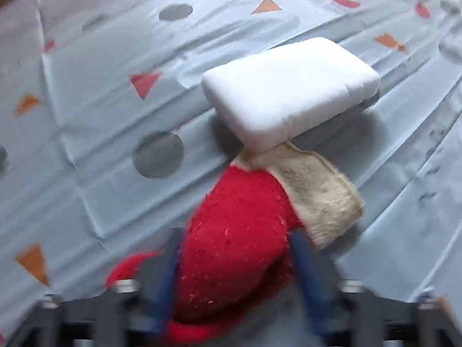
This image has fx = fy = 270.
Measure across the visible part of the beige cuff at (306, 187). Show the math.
Real size ≈ 5.4 cm
Edge pixels: (270, 150), (348, 229)
Size in pixels = √((348 − 270)² + (229 − 150)²) = 111 px
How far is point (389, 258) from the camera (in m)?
0.120
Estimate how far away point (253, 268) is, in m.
0.098
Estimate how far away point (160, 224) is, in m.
0.131
